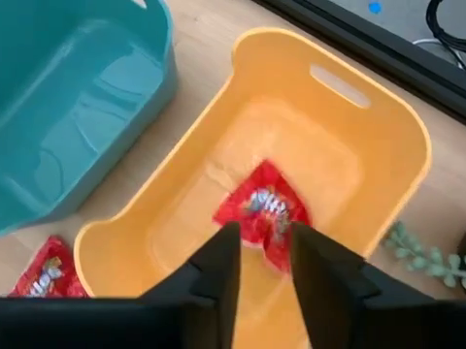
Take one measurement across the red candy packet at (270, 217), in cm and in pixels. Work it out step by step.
Real size ≈ 5.5 cm
Endpoints: (248, 246), (293, 190)
Size in pixels = √((293 − 248)² + (246 − 190)²) = 72 px
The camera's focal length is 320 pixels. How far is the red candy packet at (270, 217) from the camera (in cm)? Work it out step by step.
Depth = focal length × real size ÷ size in pixels = 320 × 5.5 ÷ 72 = 24.4 cm
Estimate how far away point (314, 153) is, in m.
0.262
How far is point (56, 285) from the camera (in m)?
0.237
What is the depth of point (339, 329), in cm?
6.7
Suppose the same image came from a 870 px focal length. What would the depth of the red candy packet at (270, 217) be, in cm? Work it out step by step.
Depth = focal length × real size ÷ size in pixels = 870 × 5.5 ÷ 72 = 66.5 cm
